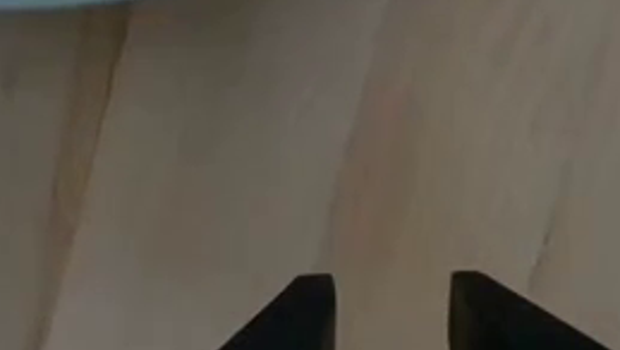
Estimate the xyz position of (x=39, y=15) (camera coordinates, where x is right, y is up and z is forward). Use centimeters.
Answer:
(-4.9, 2.9, 14.1)

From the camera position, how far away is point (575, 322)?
0.17 meters

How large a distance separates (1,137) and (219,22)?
45 millimetres

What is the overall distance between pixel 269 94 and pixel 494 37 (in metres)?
0.05

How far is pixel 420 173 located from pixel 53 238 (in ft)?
0.24

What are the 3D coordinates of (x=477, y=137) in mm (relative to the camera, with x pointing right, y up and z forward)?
(35, 8, 161)

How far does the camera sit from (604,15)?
16.3cm

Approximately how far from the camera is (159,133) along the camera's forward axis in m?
0.15

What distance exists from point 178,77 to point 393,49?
0.141 ft

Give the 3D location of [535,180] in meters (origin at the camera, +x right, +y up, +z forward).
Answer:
(0.048, -0.001, 0.166)

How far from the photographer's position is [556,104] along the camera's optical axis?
0.16 m

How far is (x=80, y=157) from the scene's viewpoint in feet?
0.48

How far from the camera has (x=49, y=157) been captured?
0.14 metres

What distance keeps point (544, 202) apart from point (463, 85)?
0.105 ft

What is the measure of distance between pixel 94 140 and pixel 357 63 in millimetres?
53

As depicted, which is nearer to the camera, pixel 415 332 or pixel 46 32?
pixel 46 32

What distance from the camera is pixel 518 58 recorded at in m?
0.16

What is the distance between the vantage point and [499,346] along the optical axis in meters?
0.08

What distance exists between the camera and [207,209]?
15.2 centimetres
